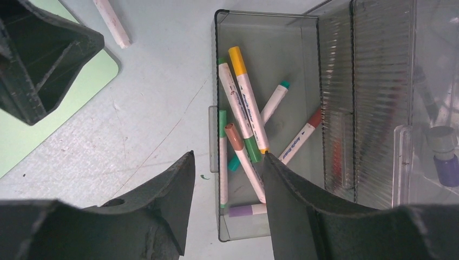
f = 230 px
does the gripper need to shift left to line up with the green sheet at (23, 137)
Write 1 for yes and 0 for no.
1

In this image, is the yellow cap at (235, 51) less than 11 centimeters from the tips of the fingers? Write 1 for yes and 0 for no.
0

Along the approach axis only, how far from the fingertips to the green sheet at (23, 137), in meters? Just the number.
0.069

